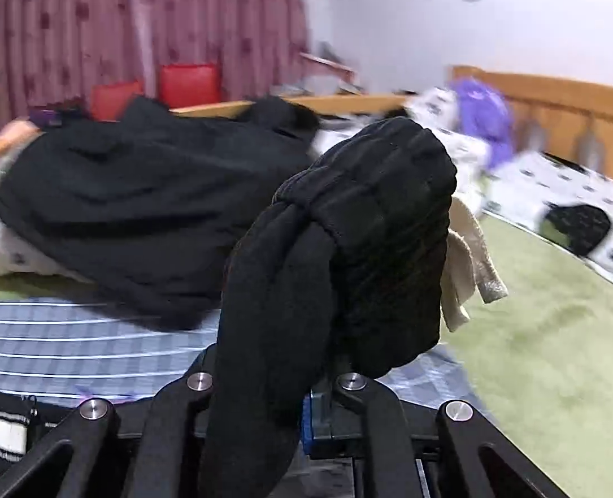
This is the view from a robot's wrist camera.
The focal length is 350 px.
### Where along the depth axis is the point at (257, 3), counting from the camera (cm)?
Roughly 196.4 cm

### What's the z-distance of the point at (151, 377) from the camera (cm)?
Roughly 37.8 cm

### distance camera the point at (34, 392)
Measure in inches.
Roughly 12.6 in

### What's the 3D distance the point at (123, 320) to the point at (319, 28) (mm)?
Roughly 2487 mm

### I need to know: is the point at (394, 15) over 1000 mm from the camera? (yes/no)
Yes

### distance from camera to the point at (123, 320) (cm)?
Roughly 46.7 cm

